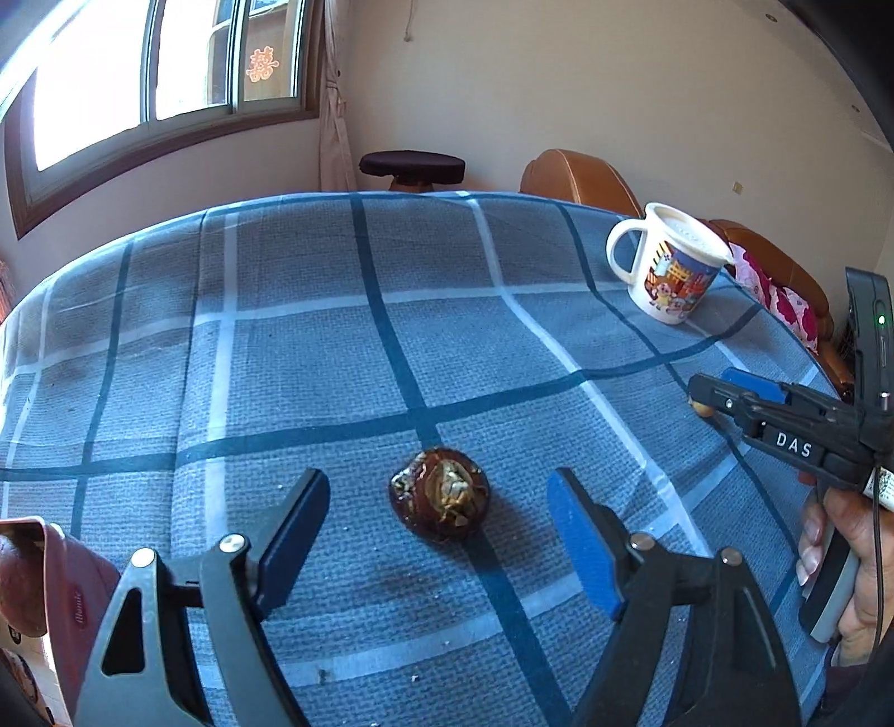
> Please state where the printed mug is relative to the camera as three numbers (x, y, z) in cm, using axes x right, y down, z forward.
(21.2, -10.7, 23.2)
